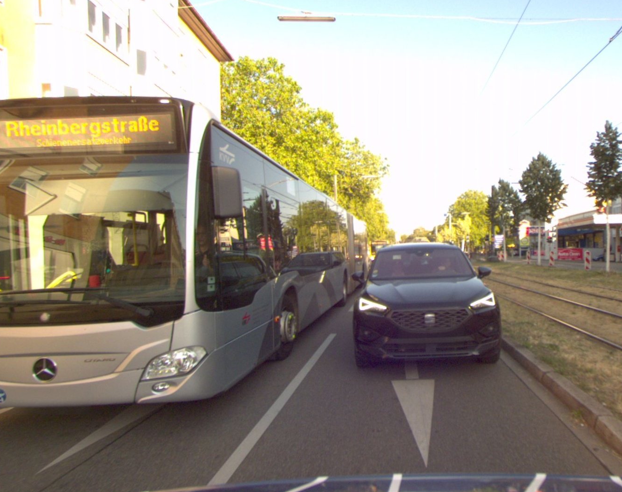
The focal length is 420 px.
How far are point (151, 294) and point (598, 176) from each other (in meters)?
21.3

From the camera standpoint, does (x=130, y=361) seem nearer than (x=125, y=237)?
Yes

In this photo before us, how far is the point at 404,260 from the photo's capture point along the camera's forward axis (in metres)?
6.20

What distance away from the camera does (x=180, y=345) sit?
3649mm

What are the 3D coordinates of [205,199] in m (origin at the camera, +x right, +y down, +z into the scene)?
(-0.86, -0.39, 3.95)

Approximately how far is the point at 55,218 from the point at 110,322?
1123mm

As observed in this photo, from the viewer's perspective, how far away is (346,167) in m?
51.4

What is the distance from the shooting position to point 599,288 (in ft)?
43.5

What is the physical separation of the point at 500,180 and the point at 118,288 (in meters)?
39.3

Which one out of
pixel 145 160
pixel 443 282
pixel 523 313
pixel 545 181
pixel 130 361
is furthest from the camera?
pixel 545 181

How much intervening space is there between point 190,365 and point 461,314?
2.91 m

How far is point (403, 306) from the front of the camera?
4.79m

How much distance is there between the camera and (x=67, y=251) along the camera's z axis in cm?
588

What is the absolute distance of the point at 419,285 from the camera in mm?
5490

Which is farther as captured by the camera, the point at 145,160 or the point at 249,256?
the point at 249,256

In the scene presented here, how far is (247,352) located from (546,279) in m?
17.9

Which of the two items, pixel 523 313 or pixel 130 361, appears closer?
pixel 130 361

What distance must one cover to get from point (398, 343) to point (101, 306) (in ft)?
9.24

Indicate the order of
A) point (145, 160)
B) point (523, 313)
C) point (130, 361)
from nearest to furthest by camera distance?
point (130, 361) < point (145, 160) < point (523, 313)

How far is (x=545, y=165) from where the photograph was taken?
27535mm

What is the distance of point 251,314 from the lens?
490cm

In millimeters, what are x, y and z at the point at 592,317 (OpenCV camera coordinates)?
(5968, 1511, 7926)

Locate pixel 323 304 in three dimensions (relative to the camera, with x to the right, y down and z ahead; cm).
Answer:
(33, 118, 862)
